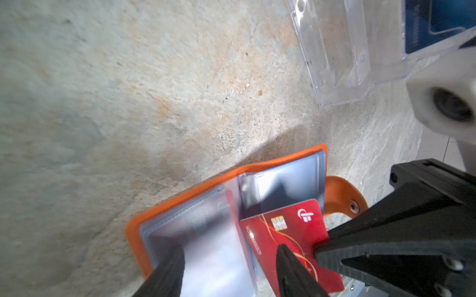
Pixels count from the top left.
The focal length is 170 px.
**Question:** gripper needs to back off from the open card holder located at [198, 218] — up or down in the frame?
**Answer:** down

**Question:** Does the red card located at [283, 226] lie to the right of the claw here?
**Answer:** yes

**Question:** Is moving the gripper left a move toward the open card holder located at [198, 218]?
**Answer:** yes

